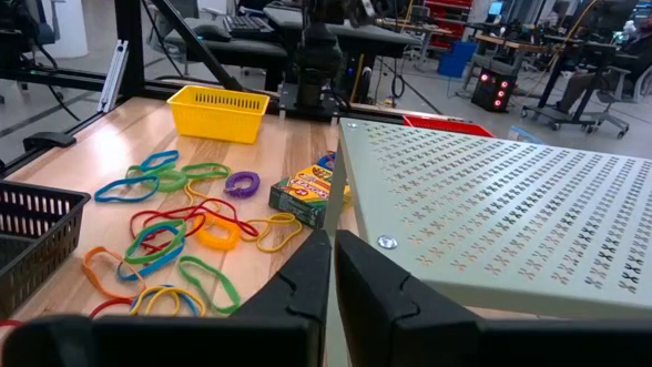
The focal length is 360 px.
1. What's the distance to the black bin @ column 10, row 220 from the camera position (centimeters)? Just the number.
32.6
2. How far laterally do the gripper fingers have to travel to be aligned with the black bin (centimeters)? Just the number. Positive means right.
-27.3
